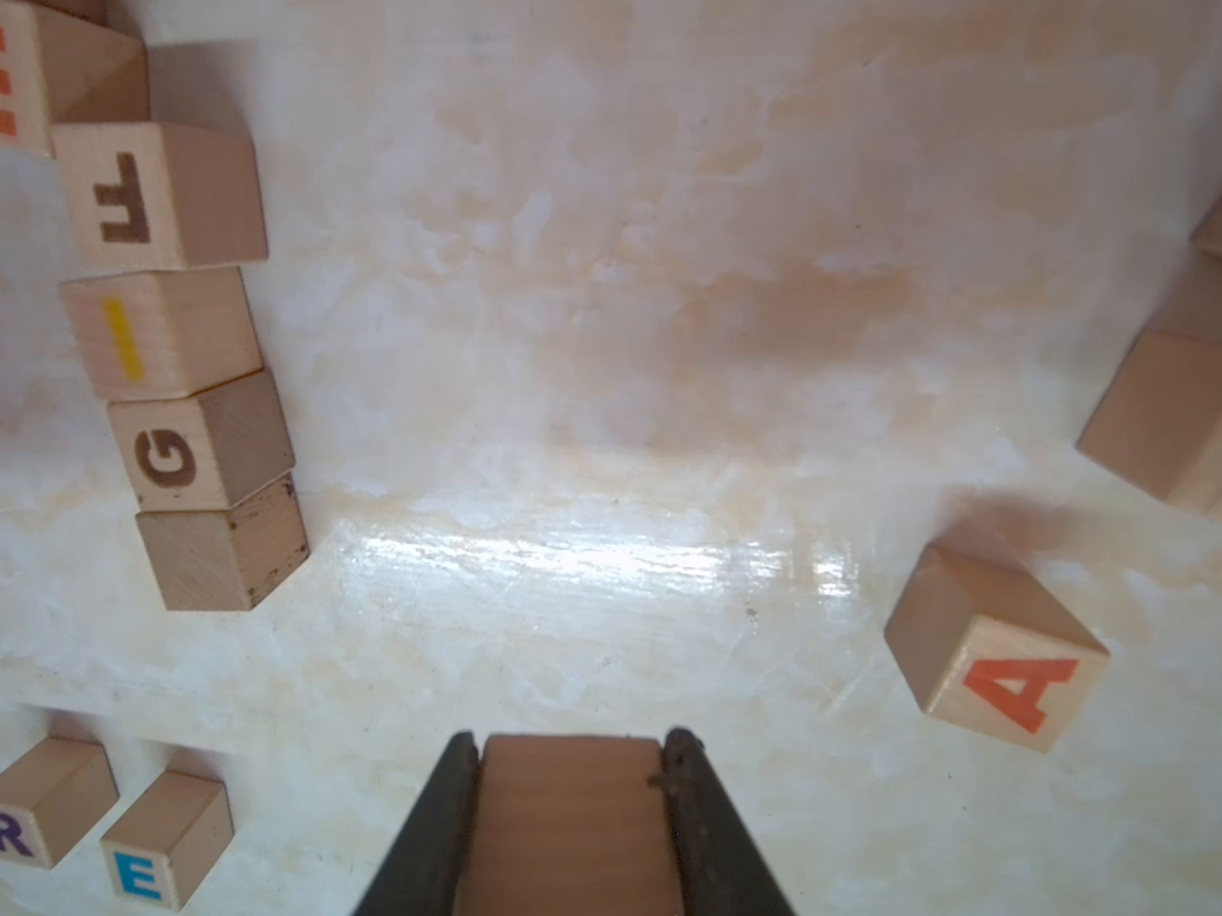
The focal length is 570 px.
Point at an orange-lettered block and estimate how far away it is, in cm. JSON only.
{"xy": [1000, 661], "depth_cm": 12.9}
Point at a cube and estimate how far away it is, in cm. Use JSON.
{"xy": [159, 183], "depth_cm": 13.1}
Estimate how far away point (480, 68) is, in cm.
13.9
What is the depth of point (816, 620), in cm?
16.7
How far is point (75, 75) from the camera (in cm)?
13.6
